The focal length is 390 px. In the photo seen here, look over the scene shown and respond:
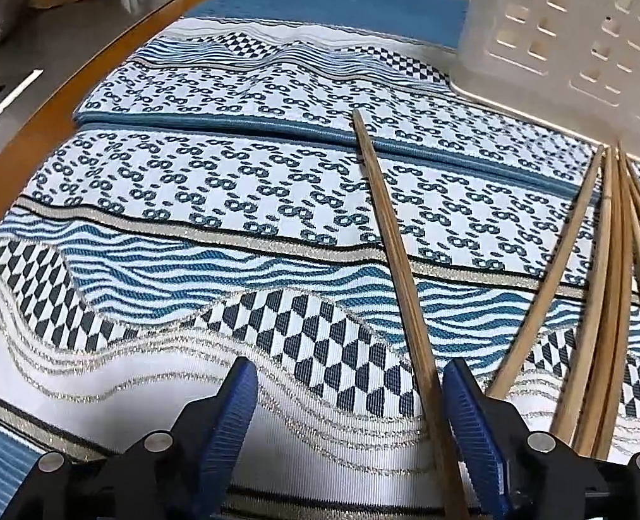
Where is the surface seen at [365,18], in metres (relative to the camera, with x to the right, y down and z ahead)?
(0.038, -0.227, 0.314)

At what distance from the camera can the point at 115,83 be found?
220 millimetres

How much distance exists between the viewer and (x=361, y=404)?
0.402 feet

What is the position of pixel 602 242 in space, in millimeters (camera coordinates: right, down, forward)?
(145, -10, 163)

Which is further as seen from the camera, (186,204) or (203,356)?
(186,204)

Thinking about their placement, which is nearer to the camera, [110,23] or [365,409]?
[365,409]

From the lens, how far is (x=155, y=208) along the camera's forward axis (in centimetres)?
16.7

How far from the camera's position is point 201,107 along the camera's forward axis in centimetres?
20.7

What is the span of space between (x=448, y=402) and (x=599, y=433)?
7.7 centimetres

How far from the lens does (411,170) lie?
190 millimetres

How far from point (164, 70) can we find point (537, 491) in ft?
0.977

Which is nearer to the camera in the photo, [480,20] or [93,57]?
[480,20]

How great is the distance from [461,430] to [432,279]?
0.245ft

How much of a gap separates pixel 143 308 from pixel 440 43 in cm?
31.8

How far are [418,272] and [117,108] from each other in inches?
7.95

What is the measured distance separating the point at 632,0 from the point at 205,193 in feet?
0.893

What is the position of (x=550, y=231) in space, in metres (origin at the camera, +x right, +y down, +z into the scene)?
(0.117, -0.015, 0.173)

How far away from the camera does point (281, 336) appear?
135 mm

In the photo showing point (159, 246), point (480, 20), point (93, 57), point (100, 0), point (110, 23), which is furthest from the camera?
point (100, 0)

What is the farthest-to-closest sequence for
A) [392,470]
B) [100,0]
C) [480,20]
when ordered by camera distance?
[100,0] → [480,20] → [392,470]

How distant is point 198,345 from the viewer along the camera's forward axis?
13.1 centimetres

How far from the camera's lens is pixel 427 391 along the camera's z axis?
12.3 centimetres

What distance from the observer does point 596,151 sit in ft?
0.691
